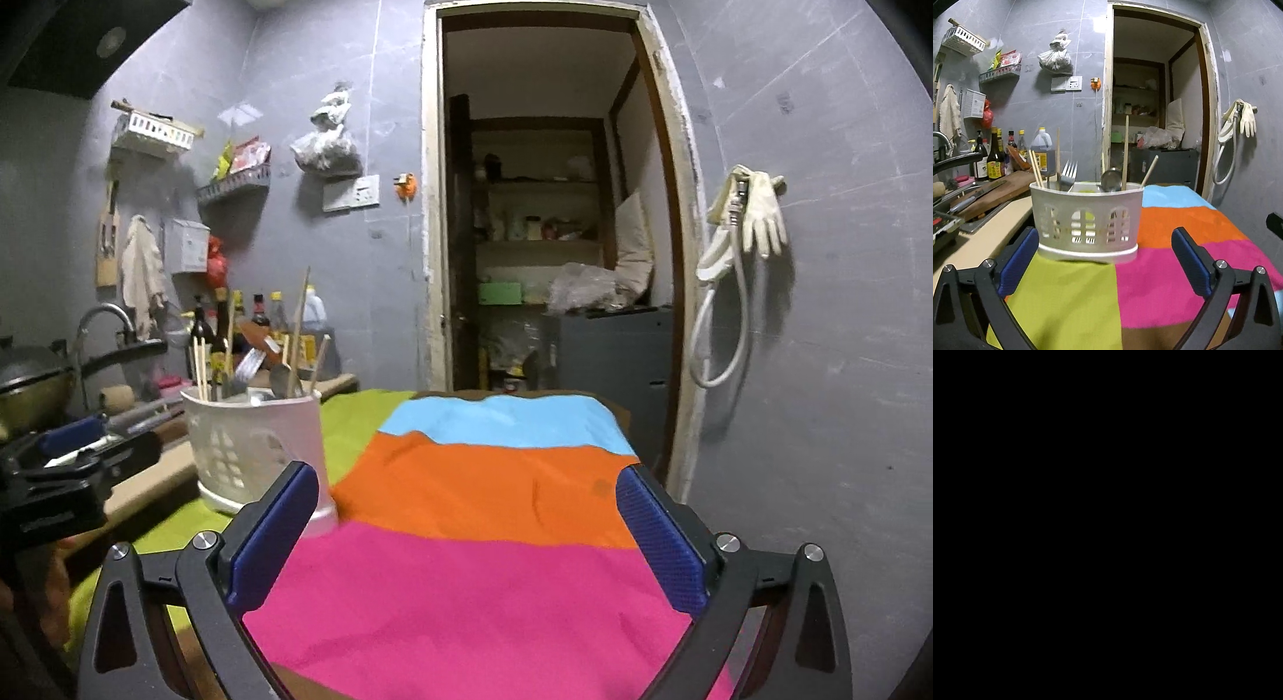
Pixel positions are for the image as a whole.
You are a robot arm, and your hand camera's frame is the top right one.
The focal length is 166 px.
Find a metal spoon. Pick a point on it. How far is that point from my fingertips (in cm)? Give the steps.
Where the fingertips would meet: at (1103, 224), depth ~ 13.1 cm
Metal spoon: at (1111, 180), depth ~ 28.0 cm
Ahead = object depth - fingertip depth = 28.0 - 13.1 = 14.9 cm
Right of the fingertips ~ 1.3 cm
Down from the fingertips ~ -3.7 cm
Total distance = sqrt(ahead**2 + right**2 + down**2) = sqrt(14.9**2 + 1.3**2 + (-3.7)**2) = 15.4 cm
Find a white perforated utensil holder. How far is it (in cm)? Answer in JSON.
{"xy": [1087, 222], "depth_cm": 24.0}
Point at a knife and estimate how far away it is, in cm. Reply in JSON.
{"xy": [976, 195], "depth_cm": 45.4}
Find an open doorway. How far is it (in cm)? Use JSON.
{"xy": [1154, 113], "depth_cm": 205.6}
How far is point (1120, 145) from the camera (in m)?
2.109
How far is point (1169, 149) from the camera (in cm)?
131.0
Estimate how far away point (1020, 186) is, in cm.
50.5
